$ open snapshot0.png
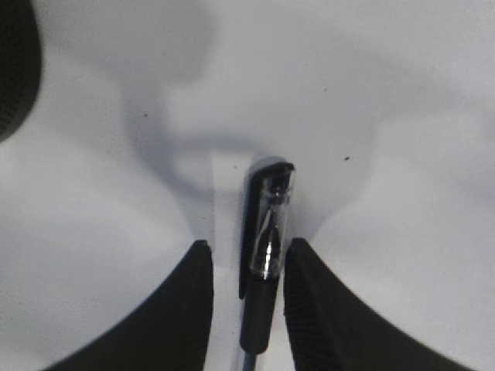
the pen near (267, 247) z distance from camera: 12 cm
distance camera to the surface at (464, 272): 12 cm
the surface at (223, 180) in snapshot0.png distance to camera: 12 cm
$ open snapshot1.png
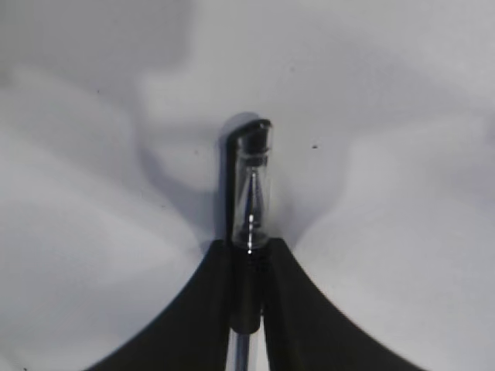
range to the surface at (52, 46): 11 cm
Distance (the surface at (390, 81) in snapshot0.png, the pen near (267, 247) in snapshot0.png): 6 cm
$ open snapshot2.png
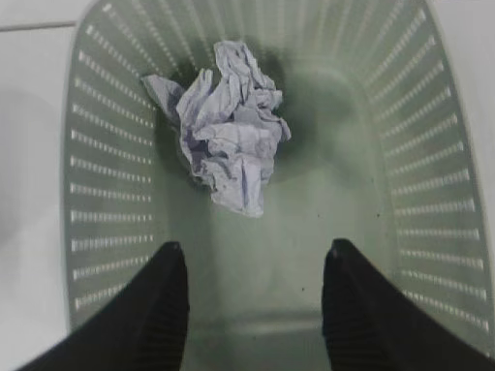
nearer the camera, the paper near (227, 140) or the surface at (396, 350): the surface at (396, 350)
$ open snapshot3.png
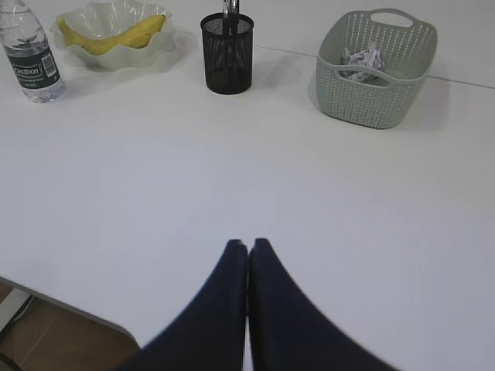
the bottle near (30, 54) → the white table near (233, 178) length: 36 cm
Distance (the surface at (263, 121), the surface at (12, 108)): 39 cm
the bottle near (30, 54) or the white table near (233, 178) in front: the white table
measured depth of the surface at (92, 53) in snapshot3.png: 67 cm
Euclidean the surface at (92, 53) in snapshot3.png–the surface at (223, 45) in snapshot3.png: 26 cm
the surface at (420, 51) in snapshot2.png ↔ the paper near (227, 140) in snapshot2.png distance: 9 cm
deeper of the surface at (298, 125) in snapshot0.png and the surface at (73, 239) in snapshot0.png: the surface at (73, 239) in snapshot0.png
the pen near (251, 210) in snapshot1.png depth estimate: 11 cm
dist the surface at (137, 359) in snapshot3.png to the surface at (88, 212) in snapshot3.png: 42 cm
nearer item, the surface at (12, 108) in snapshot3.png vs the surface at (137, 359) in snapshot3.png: the surface at (137, 359) in snapshot3.png
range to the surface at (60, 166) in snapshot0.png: 13 cm
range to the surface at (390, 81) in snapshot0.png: 10 cm
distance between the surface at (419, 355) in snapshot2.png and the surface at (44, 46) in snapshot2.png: 29 cm
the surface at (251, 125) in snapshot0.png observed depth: 12 cm
